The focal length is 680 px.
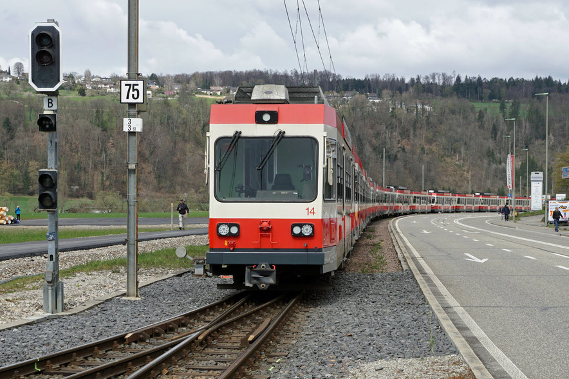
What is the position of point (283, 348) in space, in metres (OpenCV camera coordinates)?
(-0.01, 1.98, 8.41)

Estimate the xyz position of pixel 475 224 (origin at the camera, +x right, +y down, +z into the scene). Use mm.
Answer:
(14969, 2771, 52111)

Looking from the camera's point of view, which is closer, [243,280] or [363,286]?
[243,280]

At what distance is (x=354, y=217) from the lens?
18.6 m

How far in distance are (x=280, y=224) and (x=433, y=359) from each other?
4.47 meters

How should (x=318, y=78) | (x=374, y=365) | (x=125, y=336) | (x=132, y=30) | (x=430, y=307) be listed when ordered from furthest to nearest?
(x=318, y=78), (x=132, y=30), (x=430, y=307), (x=125, y=336), (x=374, y=365)

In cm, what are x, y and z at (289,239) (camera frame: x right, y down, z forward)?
(9, 84, 1134)

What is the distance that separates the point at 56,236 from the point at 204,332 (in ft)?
13.6

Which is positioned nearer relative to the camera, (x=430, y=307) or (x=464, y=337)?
(x=464, y=337)

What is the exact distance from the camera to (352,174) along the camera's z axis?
16.8m

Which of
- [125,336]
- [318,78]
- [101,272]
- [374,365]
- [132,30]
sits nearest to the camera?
[374,365]

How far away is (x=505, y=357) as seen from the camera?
7.51 metres

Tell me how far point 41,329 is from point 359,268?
400 inches

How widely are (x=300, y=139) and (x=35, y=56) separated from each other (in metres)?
4.49

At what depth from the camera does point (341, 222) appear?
1365 centimetres

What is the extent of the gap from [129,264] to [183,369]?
590 cm

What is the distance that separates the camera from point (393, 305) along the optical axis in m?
11.4

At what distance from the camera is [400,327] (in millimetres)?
9430

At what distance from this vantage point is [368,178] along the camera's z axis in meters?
33.1

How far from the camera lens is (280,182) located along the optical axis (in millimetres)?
11489

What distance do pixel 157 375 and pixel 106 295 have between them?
6563mm

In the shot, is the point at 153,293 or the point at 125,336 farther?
the point at 153,293

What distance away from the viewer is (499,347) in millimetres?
8047
